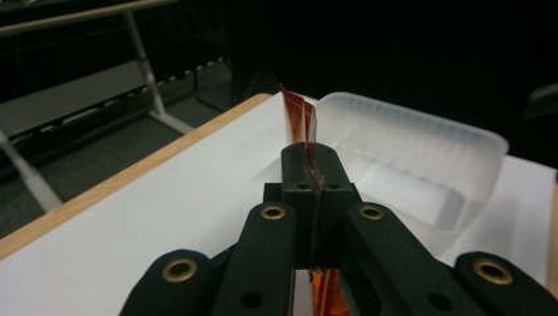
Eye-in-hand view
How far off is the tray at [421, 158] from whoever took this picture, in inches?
15.8 in

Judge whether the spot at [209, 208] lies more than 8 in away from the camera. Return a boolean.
True

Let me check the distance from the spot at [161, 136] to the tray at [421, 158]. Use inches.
63.5 in

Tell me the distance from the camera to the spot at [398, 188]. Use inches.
15.8 in

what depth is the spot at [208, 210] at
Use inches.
15.3 in

